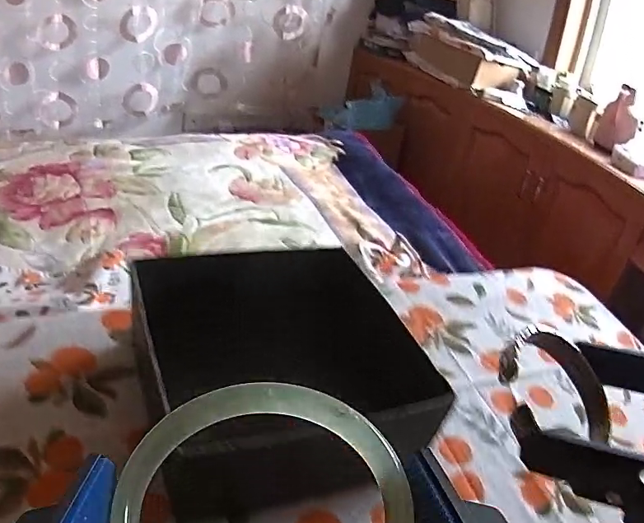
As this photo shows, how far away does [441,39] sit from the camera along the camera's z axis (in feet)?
5.731

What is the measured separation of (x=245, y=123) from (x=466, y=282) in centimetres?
190.1

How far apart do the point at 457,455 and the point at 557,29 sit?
201.6cm

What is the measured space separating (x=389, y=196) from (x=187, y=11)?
47.50 inches

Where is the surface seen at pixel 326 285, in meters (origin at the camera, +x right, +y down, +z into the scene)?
(0.003, 0.014, 0.305)

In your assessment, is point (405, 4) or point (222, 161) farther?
point (405, 4)

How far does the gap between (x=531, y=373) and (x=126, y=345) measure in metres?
0.275

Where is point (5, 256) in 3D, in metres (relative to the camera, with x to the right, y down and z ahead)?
(-0.542, -0.023, 0.753)

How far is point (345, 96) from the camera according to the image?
2.323 metres

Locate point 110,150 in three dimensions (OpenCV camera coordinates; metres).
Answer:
(-0.521, -0.293, 1.179)

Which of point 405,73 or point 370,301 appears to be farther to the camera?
point 405,73

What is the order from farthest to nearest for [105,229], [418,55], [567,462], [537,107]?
[418,55] → [537,107] → [105,229] → [567,462]

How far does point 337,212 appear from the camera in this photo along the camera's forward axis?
113.1 cm

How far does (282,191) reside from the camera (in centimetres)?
115.5

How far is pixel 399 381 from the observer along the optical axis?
0.826 ft

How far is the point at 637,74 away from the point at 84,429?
2.093 metres

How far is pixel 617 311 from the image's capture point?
133.2 centimetres

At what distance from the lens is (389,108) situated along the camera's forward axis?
1.950 metres

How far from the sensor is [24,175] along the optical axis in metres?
1.003

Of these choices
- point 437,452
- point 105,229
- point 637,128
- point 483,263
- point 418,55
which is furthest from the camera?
point 418,55

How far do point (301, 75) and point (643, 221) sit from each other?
4.971ft

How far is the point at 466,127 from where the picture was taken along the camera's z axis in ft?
5.653
